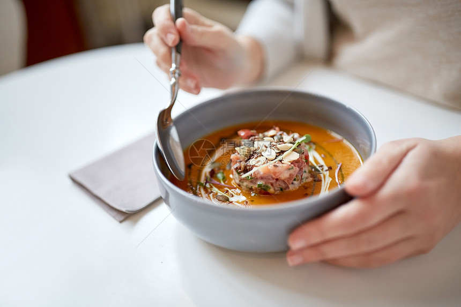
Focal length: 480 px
What depth does the camera see the folded gray napkin at?
=> 45.9cm
